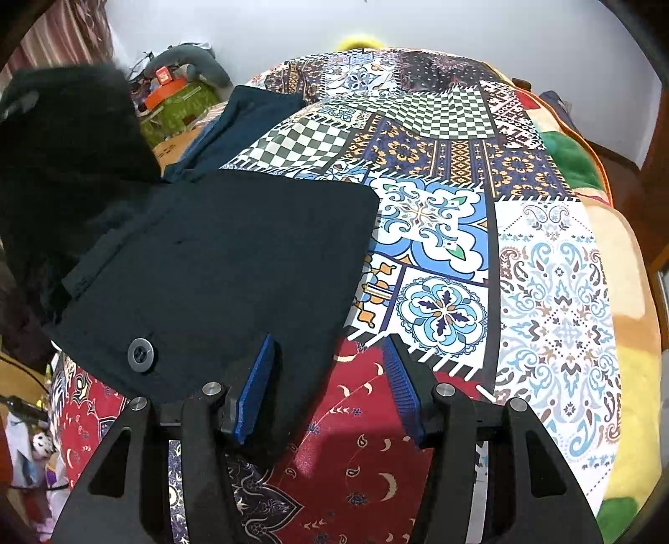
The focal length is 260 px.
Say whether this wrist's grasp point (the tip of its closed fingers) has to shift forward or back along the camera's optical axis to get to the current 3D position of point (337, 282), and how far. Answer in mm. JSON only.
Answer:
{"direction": "forward", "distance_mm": 22}

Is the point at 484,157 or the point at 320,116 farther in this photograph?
the point at 320,116

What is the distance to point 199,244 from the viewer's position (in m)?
0.17

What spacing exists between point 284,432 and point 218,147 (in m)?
0.51

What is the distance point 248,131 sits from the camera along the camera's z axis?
44.8 cm

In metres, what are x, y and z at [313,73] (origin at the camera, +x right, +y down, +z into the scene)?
(-0.036, -0.553, 0.540)

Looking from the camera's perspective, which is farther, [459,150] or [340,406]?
[459,150]

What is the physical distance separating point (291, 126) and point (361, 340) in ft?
0.95

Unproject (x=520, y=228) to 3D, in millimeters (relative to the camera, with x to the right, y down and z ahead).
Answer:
(165, -42, 172)

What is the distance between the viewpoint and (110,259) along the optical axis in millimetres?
161

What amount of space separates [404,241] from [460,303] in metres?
0.07

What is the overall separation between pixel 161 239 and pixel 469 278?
0.24 meters

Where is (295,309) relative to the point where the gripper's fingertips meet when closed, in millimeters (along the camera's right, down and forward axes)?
(-18, -19, 11)

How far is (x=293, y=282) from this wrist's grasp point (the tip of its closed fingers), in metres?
0.04

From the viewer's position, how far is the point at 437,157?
288 millimetres

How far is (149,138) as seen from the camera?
123.5cm

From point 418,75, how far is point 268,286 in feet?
1.90

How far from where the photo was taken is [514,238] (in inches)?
6.72

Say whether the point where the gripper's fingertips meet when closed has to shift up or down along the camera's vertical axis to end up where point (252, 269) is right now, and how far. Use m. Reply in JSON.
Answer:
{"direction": "up", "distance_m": 0.041}

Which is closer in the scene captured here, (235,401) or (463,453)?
(463,453)

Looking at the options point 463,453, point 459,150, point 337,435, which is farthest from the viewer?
point 459,150

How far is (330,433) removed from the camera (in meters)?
0.10

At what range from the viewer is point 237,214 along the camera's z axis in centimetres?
19.3

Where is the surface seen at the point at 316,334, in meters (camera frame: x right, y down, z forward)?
(-0.005, 0.030, 0.132)

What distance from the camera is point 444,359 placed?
0.423 ft

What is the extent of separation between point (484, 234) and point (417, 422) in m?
0.18

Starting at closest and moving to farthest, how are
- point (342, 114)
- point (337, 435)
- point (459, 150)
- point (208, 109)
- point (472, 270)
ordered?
point (337, 435) < point (472, 270) < point (459, 150) < point (342, 114) < point (208, 109)
